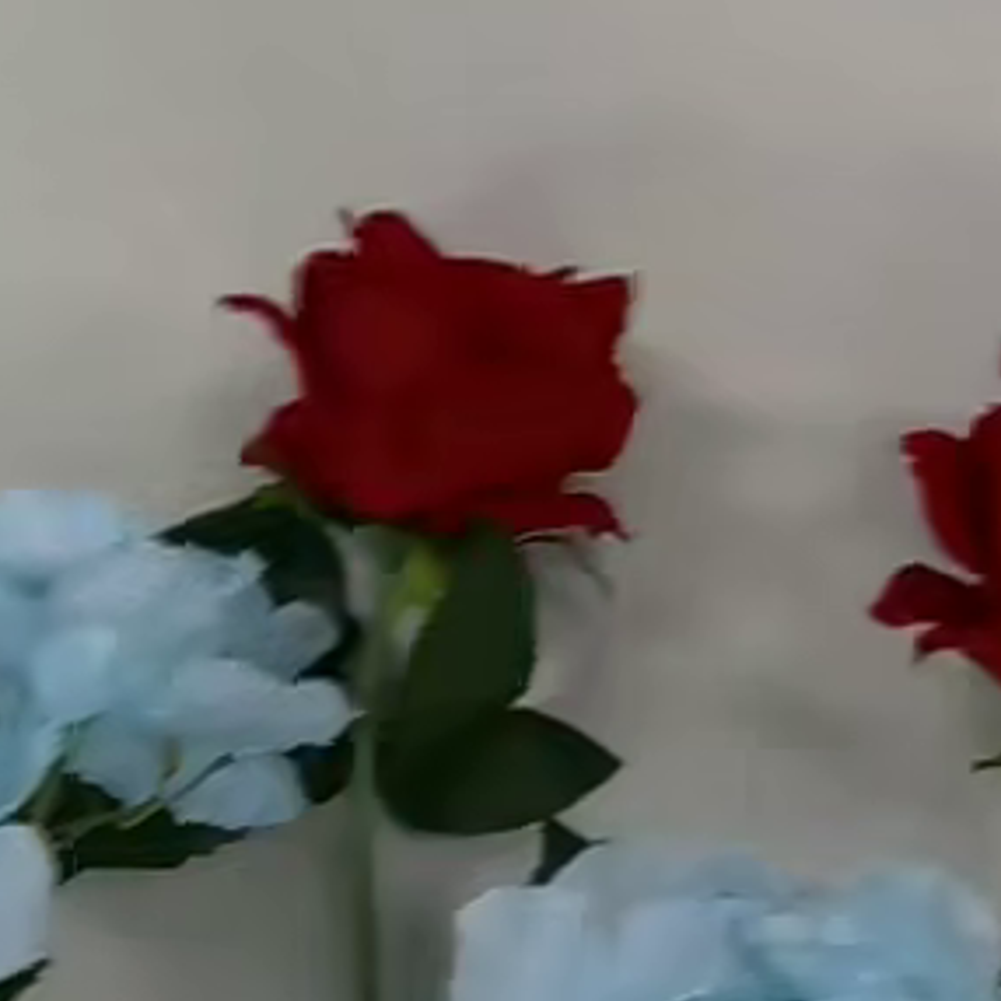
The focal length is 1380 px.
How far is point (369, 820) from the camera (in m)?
0.339
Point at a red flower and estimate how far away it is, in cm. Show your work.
Pixel: (418, 386)
Edges: (292, 356), (634, 406)
Size in the image = √((634 - 292)² + (406 - 356)²) = 346 px
Real size ≈ 6.7 cm
Distance from the camera = focal length × real size / size in the image = 1380 × 6.7 / 346 = 26.7 cm
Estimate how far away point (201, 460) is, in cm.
34.7
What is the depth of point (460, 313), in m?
0.254
